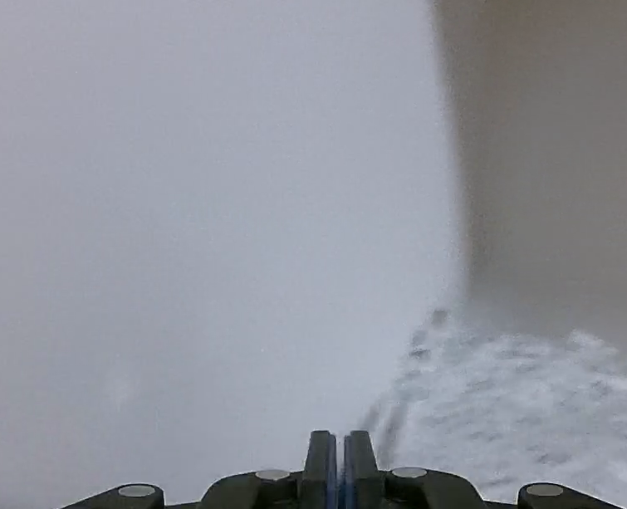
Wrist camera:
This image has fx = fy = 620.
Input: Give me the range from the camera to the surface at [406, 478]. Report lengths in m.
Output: approximately 0.098 m
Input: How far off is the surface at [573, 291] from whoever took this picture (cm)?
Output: approximately 33.4 cm
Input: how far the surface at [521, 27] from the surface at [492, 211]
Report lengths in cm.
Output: approximately 10.9 cm
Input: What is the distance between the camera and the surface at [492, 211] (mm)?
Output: approximately 342 mm
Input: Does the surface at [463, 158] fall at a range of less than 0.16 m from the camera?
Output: no
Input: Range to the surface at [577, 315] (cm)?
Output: approximately 33.1 cm
